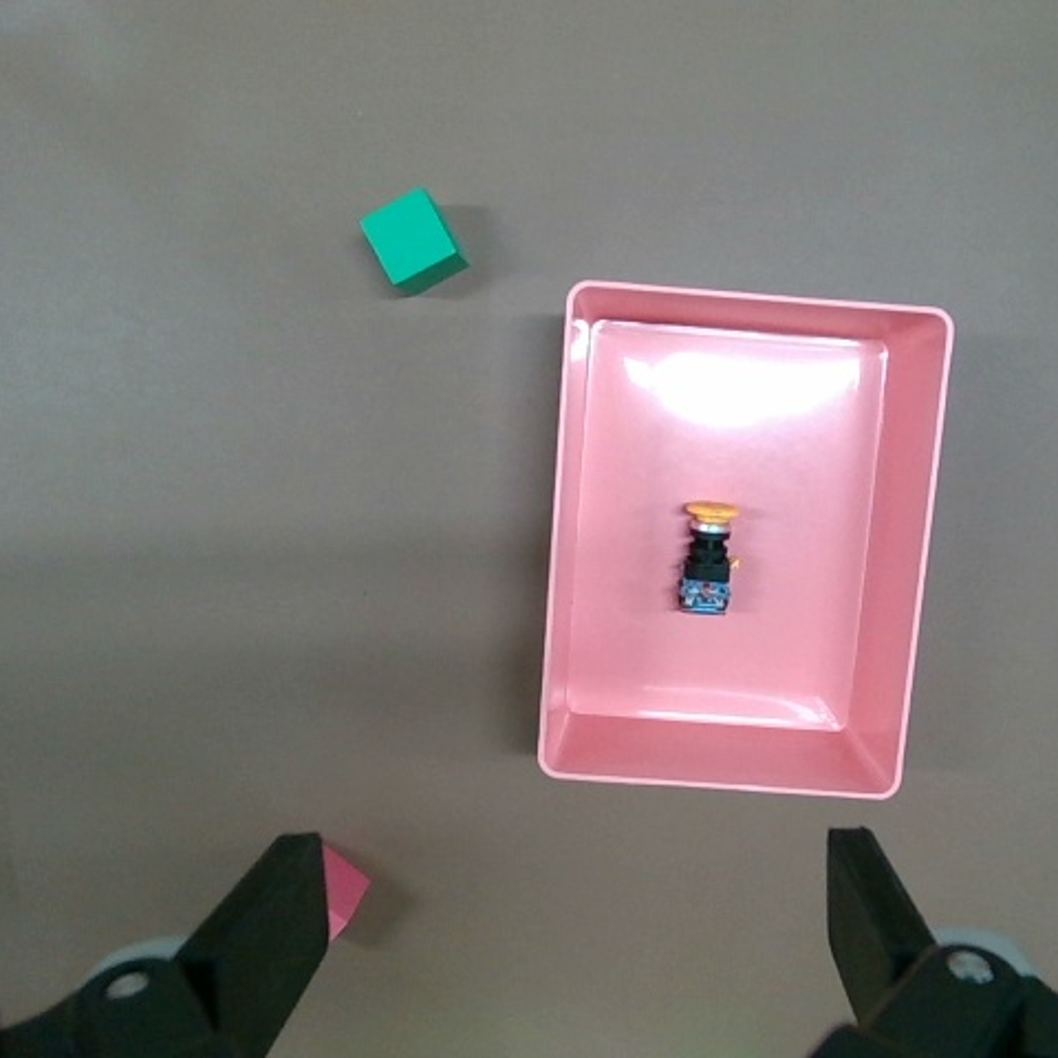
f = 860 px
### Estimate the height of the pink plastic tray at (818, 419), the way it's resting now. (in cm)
8.2 centimetres.

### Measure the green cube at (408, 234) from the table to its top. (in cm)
4.8 centimetres.

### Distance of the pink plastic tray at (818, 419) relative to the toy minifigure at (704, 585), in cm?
14.9 centimetres.

